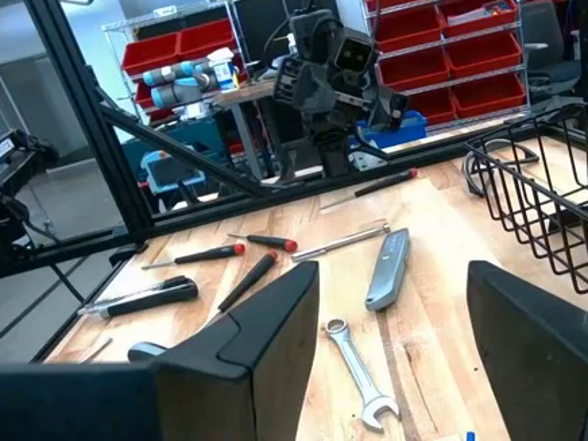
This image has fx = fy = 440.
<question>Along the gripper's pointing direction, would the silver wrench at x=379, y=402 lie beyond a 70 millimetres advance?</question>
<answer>Yes</answer>
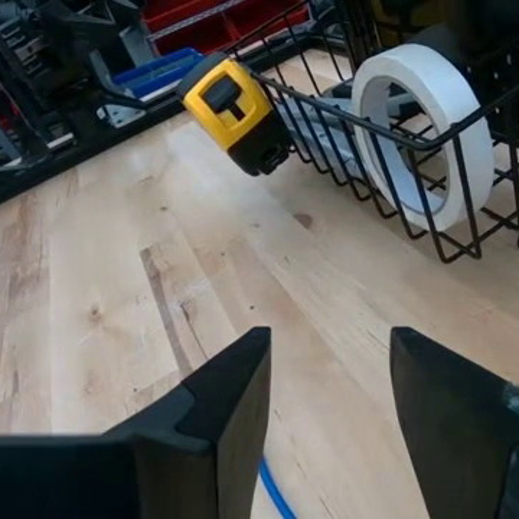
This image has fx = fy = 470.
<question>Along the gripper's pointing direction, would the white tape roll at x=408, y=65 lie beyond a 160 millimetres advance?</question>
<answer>No</answer>
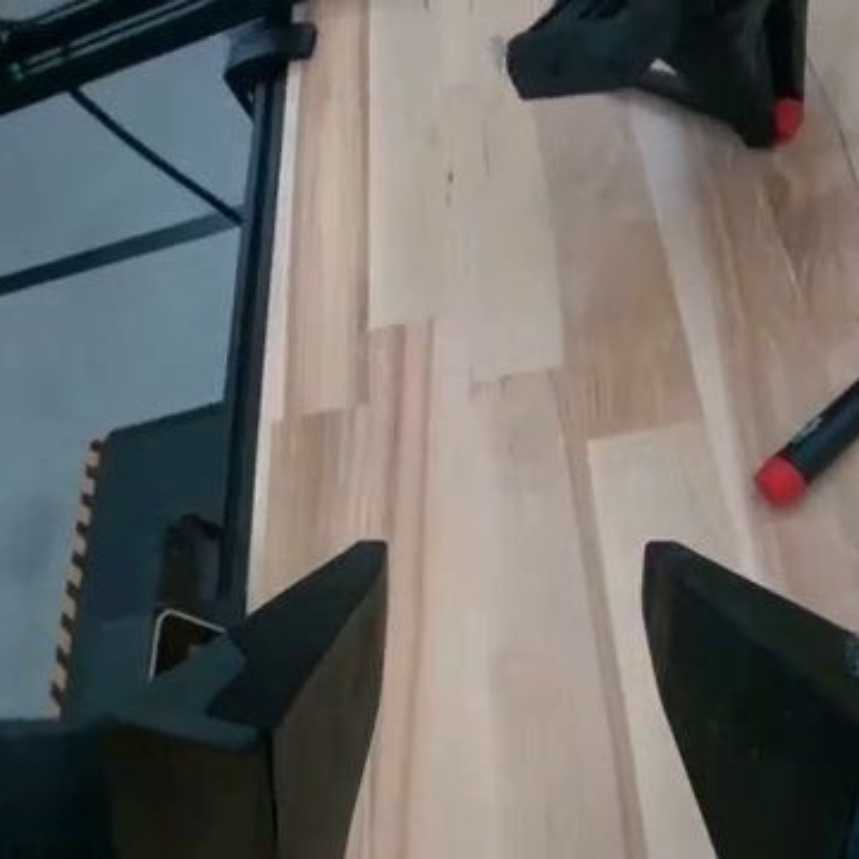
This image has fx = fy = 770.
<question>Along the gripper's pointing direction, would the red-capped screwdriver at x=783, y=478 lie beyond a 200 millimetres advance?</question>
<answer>No</answer>
